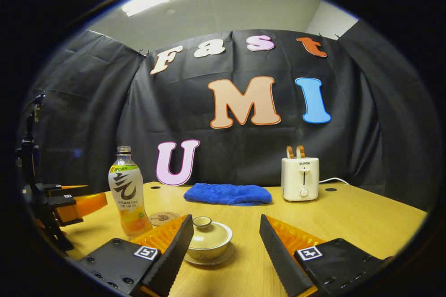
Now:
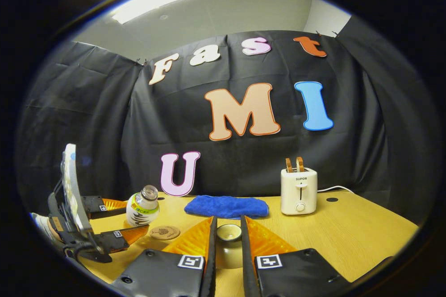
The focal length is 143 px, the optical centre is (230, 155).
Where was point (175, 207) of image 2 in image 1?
[172, 195]
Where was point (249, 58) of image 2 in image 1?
[253, 53]
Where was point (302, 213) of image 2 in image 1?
[305, 199]
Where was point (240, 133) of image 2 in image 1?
[241, 121]
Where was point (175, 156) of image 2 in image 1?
[173, 144]
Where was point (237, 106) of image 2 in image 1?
[240, 96]
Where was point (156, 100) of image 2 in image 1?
[156, 88]
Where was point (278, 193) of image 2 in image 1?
[278, 182]
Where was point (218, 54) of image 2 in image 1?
[223, 48]
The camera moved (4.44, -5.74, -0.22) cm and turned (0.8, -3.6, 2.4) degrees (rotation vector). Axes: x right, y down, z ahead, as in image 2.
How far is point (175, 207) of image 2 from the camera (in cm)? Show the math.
Match in image 1: (172, 195)
Lens distortion: too large to triangulate
Depth ≈ 58.4 cm
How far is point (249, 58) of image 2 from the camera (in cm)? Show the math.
Match in image 1: (253, 53)
Lens distortion: too large to triangulate
Depth ≈ 73.0 cm
